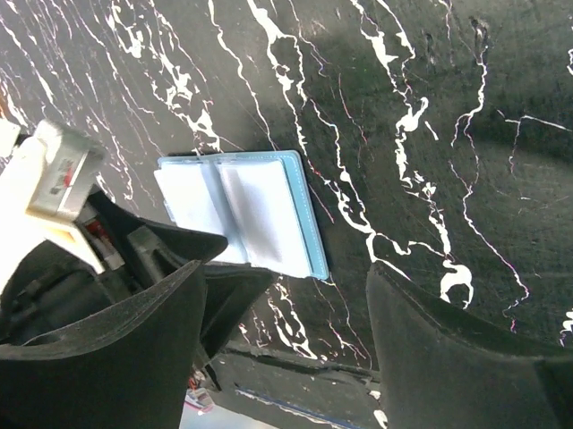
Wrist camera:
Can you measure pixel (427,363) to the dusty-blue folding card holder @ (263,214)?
Around 22.1 centimetres.

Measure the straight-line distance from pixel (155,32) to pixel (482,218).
Around 25.5 centimetres.

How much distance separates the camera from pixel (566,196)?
Around 17.7 centimetres.

